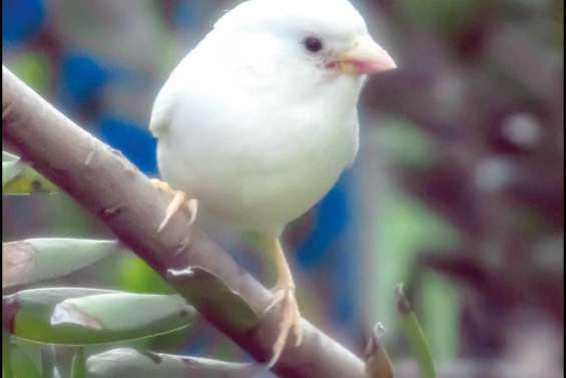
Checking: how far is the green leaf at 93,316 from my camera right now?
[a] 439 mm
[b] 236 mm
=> [a] 439 mm
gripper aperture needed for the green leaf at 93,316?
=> 13 mm.
